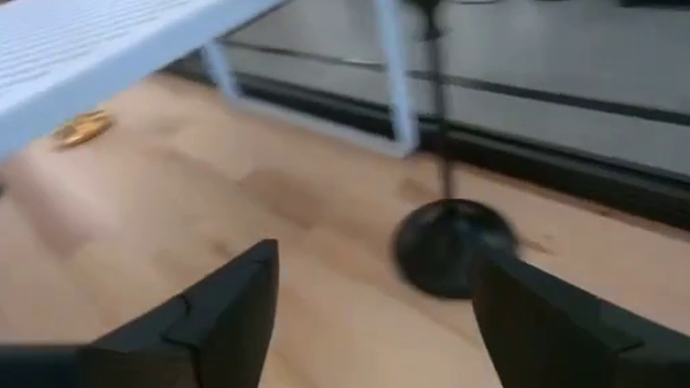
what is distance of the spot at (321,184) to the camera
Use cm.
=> 32.2 centimetres
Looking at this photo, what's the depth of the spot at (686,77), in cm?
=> 168.3 centimetres
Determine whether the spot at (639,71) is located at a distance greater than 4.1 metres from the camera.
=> no
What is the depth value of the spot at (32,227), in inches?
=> 14.2 inches
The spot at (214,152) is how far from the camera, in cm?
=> 38.7 centimetres
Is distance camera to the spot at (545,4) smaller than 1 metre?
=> no
